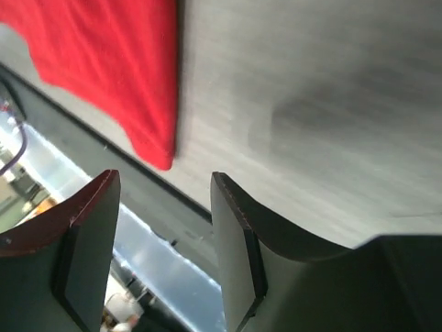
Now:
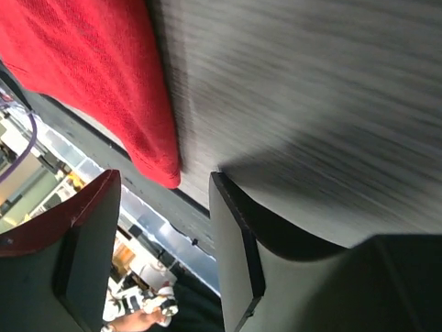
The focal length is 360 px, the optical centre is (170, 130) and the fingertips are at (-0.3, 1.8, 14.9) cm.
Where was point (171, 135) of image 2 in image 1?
[174, 113]
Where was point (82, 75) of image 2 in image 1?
[107, 61]
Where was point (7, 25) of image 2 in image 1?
[47, 19]
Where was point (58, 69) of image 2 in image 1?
[85, 57]
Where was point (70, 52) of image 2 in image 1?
[101, 40]
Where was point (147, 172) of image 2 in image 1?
[144, 155]
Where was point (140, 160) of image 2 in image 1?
[142, 141]
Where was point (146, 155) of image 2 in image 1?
[150, 132]
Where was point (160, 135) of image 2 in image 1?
[166, 111]
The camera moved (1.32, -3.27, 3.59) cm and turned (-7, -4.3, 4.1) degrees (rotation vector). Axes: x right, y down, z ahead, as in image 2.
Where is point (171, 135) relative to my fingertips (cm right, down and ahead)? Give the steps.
Match in image 1: (174, 113)
Lens distortion: small
Corrected for the turn = (174, 113) rotated by (7, 4.3, -4.1) degrees = (198, 67)
Disparity in y = 67 - 135 = -68 px
Pixels from centre = 67 - 130 = -63 px
Depth = (focal length × move down - pixels from centre × move ahead) / disparity = (360 × (-3.27) - (-63) × 3.59) / (-68) = (-1177.2 - (-226.17)) / (-68) = -951.03 / (-68) = 14.0 cm
Right of the camera = (x - centre x) × depth / focal length = (171 - 170) × 14.0 / 360 = 0.0 cm
Down from the camera = (y - centre y) × depth / focal length = (135 - 130) × 14.0 / 360 = 0.2 cm
Offset = (right, down, depth) - fingertips = (0.0, 0.2, 14.0) - (-0.3, 1.8, 14.9) = (0.3, -1.6, -0.9) cm
Between the fingers? maybe
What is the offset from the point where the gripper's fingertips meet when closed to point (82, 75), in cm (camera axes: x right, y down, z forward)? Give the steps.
Match in image 1: (107, 61)
Lens distortion: small
Corrected for the turn = (107, 61) rotated by (7, 4.3, -4.1) degrees = (127, 19)
Disparity in y = 19 - 75 = -56 px
Pixels from centre = 19 - 130 = -111 px
Depth = (focal length × move down - pixels from centre × move ahead) / disparity = (360 × (-3.27) - (-111) × 3.59) / (-56) = (-1177.2 - (-398.49)) / (-56) = -778.71 / (-56) = 13.9 cm
Right of the camera = (x - centre x) × depth / focal length = (82 - 170) × 13.9 / 360 = -3.4 cm
Down from the camera = (y - centre y) × depth / focal length = (75 - 130) × 13.9 / 360 = -2.1 cm
Offset = (right, down, depth) - fingertips = (-3.4, -2.1, 13.9) - (-0.3, 1.8, 14.9) = (-3.1, -3.9, -1.0) cm
Between the fingers? no
